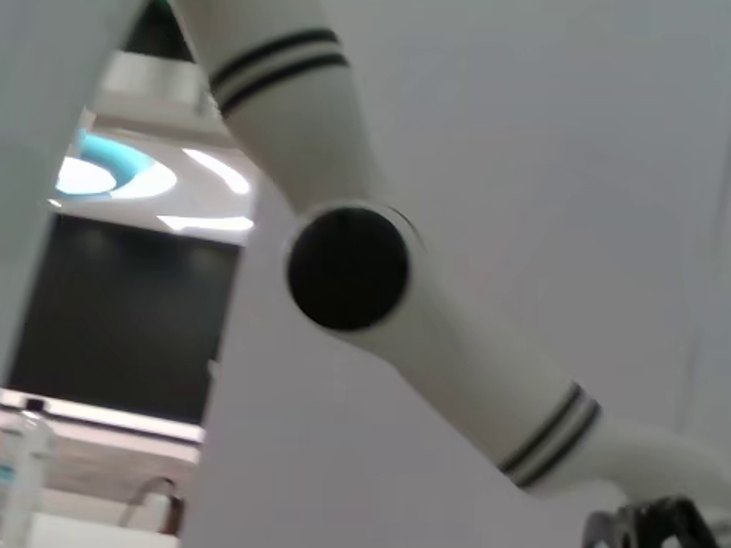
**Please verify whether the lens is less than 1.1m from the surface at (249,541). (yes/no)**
yes

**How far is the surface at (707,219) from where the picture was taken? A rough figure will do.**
0.72m

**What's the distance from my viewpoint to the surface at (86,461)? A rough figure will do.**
3.82m

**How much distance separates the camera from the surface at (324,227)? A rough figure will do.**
0.40m

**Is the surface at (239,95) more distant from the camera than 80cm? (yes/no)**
no

